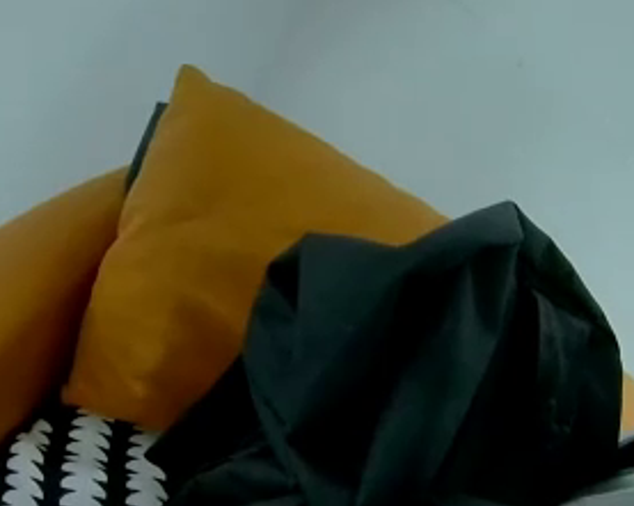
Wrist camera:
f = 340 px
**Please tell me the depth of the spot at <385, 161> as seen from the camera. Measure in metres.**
0.473

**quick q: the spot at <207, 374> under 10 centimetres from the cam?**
no

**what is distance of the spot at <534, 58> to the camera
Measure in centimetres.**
39.1

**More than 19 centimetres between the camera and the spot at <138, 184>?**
yes

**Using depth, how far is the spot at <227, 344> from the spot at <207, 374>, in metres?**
0.040

